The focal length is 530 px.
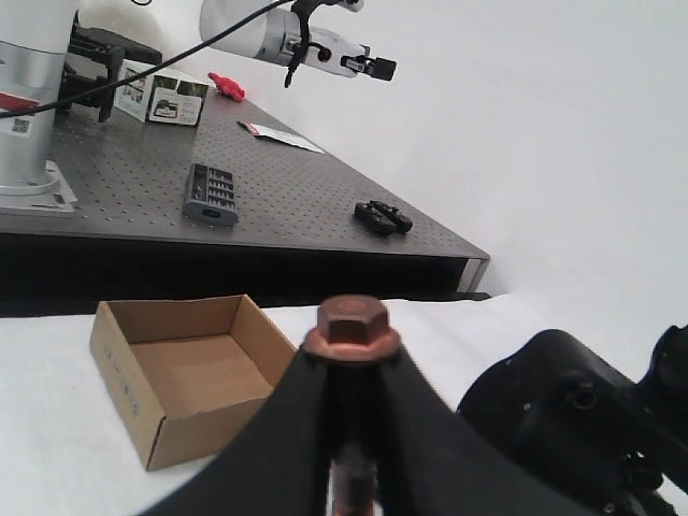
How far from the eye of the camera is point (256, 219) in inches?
30.05

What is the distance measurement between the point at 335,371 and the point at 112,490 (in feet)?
1.102

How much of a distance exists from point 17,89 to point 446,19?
855 millimetres

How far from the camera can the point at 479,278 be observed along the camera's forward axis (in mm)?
1033

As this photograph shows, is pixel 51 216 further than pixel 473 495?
Yes

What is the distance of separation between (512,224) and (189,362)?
679mm

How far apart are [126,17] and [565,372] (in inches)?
84.31

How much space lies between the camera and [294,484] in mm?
66

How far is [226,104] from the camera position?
1.520m

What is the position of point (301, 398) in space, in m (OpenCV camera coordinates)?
(-0.007, 0.027, 0.089)

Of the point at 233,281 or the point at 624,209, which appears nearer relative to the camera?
the point at 233,281

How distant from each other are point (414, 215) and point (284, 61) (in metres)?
0.463

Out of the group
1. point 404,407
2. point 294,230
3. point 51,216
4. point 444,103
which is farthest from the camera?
point 444,103

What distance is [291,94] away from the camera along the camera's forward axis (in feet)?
5.137

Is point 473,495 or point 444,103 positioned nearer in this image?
point 473,495

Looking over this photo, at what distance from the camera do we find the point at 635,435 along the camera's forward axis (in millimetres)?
226

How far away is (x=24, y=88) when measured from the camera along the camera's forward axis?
52.3 cm

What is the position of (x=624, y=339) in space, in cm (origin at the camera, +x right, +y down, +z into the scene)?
(43.0, 16.0, 82.4)

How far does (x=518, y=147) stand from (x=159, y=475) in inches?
32.24

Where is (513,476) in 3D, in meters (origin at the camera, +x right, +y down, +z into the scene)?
(0.021, 0.030, 0.067)

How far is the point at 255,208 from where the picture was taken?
2.653 feet

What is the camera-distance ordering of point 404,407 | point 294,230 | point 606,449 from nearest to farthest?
point 404,407 < point 606,449 < point 294,230

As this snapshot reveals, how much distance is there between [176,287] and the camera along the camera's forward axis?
0.642 metres
